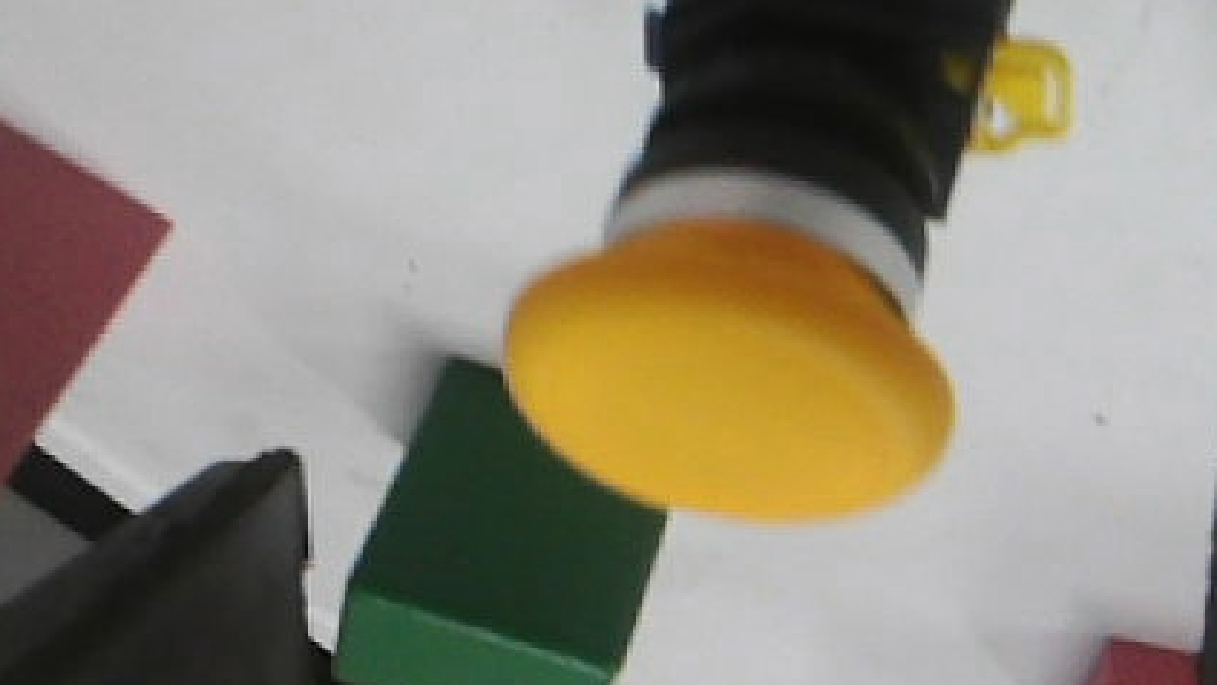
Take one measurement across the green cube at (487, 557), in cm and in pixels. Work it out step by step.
True span ≈ 4.7 cm
Opposite edges: (384, 510), (635, 624)
Span in pixels = √((635 − 384)² + (624 − 510)²) = 276 px
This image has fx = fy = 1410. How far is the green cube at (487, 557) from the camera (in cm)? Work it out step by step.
Distance = focal length × true span / span in pixels = 1410 × 4.7 / 276 = 24.0 cm
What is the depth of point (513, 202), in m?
0.220
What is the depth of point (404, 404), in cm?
28.1
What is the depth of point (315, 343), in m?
0.270
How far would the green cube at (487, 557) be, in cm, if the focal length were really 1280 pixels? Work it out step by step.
Distance = focal length × true span / span in pixels = 1280 × 4.7 / 276 = 21.8 cm
